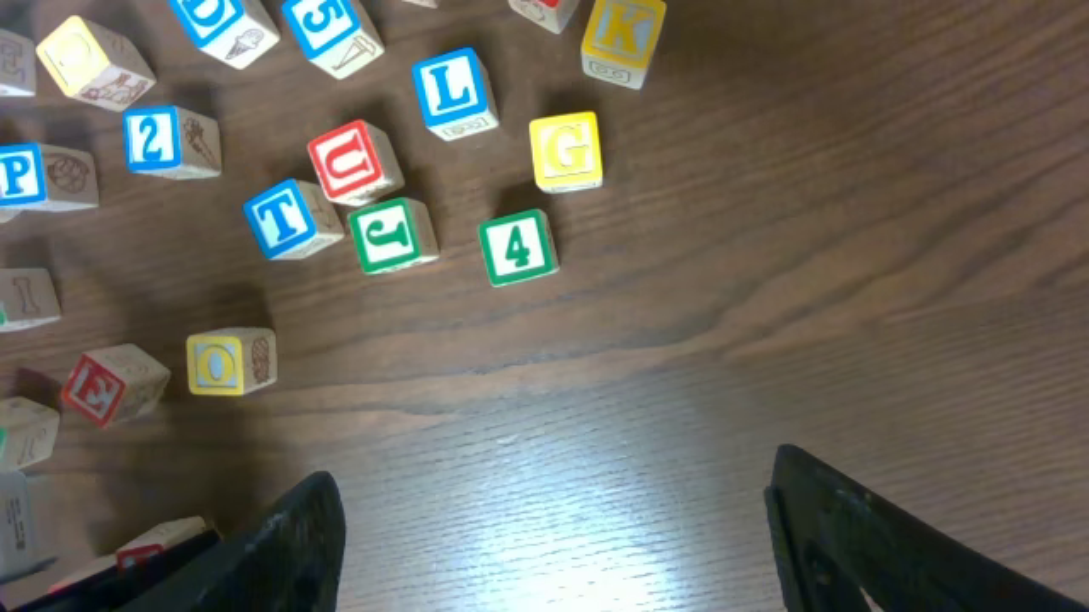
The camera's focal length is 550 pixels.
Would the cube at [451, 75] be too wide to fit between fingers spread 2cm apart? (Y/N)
Y
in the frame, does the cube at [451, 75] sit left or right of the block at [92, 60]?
right
